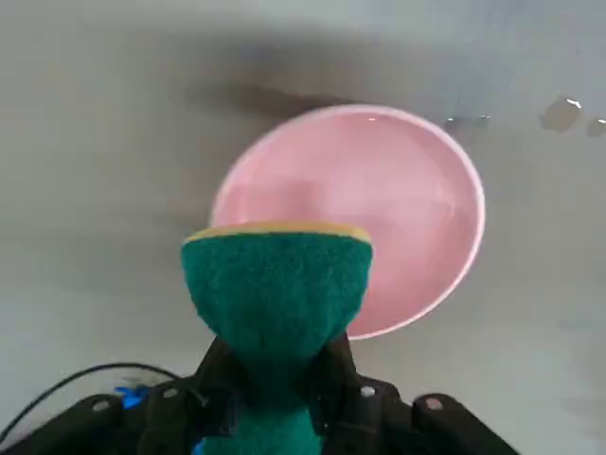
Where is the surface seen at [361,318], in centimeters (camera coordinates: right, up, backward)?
(3.4, -5.3, -22.3)

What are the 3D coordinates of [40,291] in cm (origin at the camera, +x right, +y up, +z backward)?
(-18.9, -4.3, -25.8)

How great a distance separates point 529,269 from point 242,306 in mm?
231

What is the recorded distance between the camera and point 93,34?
0.178 m

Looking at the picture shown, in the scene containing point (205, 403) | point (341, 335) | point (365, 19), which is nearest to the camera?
point (205, 403)

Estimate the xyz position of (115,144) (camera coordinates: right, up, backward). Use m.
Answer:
(-0.108, 0.049, -0.206)

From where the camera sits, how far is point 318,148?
0.193m

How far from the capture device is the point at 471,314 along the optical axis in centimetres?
28.2

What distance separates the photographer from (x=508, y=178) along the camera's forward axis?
0.225m

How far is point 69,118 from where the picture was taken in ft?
0.650

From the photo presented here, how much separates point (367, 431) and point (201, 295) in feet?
0.216

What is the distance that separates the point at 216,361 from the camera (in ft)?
0.385

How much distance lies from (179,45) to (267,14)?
47mm

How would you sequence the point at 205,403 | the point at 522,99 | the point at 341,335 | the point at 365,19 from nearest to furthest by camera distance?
the point at 205,403
the point at 341,335
the point at 365,19
the point at 522,99

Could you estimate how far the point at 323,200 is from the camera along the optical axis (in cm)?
21.2

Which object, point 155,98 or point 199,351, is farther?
point 199,351

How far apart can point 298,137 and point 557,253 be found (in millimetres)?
203

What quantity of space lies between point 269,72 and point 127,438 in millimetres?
169

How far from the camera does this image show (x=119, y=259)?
9.68 inches

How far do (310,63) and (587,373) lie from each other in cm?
35.4

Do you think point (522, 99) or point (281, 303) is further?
point (522, 99)

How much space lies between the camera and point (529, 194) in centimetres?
23.1

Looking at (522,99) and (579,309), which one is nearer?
(522,99)
